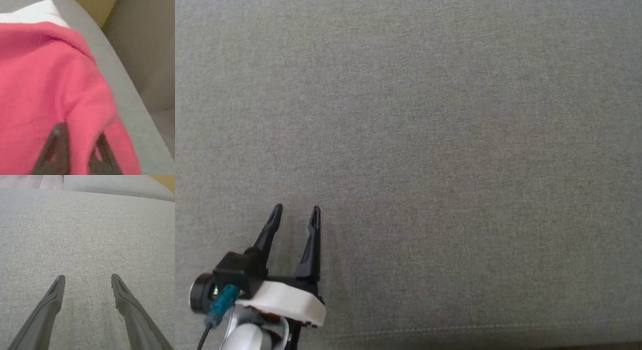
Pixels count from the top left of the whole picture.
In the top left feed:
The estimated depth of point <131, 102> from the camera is twenty-six centimetres.
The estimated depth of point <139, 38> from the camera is fifty-seven centimetres.
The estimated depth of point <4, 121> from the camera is fifteen centimetres.
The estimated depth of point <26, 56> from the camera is seventeen centimetres.
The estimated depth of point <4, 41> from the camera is seventeen centimetres.
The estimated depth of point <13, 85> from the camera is sixteen centimetres.
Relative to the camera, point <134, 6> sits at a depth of fifty-six centimetres.
